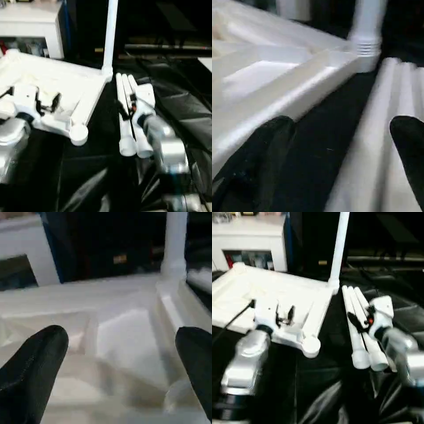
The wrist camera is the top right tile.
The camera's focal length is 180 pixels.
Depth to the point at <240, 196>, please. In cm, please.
I'd say 5.5 cm.
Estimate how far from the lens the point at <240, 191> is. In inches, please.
2.2 in, roughly.
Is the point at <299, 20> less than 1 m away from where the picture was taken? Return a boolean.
True
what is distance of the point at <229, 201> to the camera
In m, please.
Roughly 0.052 m from the viewpoint.
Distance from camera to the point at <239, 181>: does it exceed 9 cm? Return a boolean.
False
